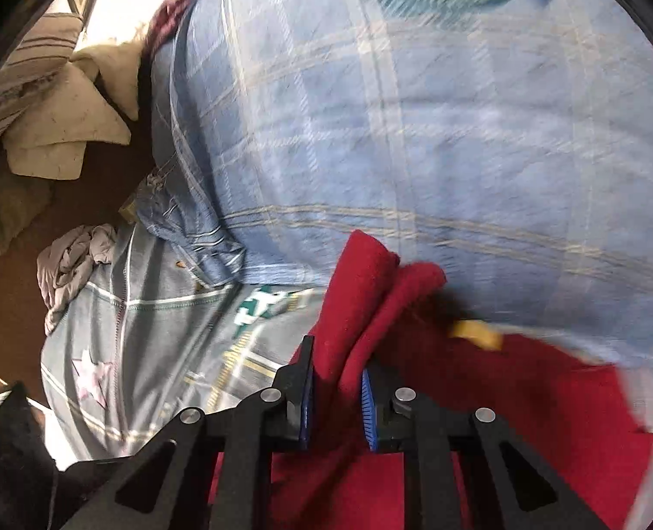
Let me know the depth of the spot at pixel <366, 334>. 97 millimeters
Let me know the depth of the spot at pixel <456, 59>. 126 millimeters
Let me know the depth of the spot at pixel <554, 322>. 178 millimeters
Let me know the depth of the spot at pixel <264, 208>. 302 millimeters
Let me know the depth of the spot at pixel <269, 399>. 73 millimeters
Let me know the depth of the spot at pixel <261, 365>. 263 millimeters
